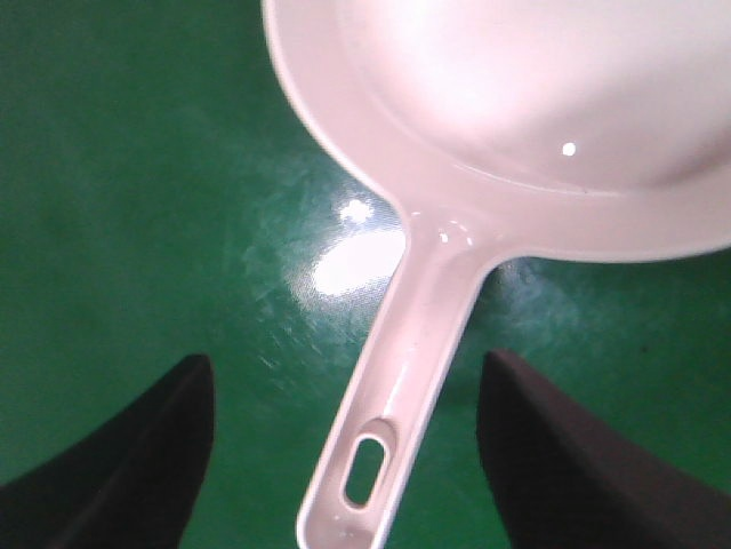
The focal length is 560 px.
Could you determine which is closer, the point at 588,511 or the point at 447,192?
the point at 588,511

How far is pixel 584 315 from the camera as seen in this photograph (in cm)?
24.1

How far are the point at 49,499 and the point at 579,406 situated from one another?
79 millimetres

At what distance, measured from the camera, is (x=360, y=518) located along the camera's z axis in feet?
0.649

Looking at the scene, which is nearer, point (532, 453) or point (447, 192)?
point (532, 453)

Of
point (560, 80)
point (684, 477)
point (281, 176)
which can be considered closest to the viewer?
point (684, 477)

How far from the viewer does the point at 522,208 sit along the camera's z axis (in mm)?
209

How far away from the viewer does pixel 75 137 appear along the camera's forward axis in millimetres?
316

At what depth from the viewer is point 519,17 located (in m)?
0.228

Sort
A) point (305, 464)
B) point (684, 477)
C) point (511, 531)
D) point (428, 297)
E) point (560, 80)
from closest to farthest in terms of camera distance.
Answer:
1. point (684, 477)
2. point (511, 531)
3. point (428, 297)
4. point (560, 80)
5. point (305, 464)

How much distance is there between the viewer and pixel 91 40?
0.986ft

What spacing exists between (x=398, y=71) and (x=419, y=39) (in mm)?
16

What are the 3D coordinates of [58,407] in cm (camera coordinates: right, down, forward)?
(-18.5, 10.1, 36.2)

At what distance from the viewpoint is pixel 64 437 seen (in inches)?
14.37

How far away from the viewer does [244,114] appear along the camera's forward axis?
0.278 m

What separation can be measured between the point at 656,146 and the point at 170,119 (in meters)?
0.225

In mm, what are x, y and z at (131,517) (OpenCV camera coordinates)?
(-30, 37, 79)

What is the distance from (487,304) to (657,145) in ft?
0.307

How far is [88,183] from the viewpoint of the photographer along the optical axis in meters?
0.320

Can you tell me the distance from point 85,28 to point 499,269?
0.247 metres

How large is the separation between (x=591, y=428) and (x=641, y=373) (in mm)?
175

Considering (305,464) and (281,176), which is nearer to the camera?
(281,176)

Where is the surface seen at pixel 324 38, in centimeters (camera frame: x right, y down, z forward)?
(-1.0, -8.7, 23.4)
